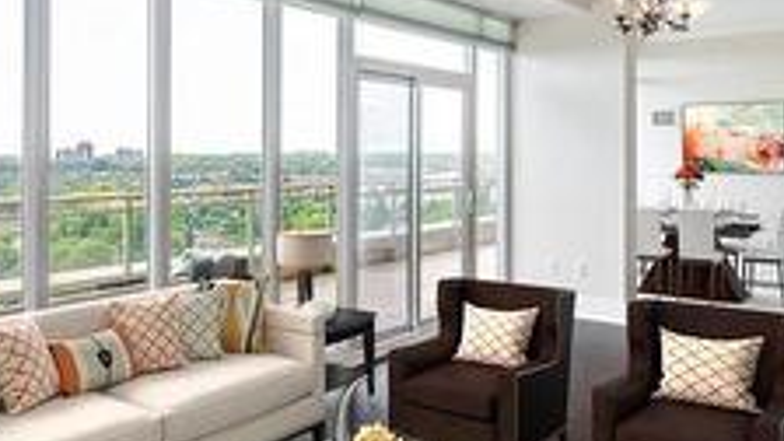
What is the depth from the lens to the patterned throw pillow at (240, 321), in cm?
360.6
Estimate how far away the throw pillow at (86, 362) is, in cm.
303.3
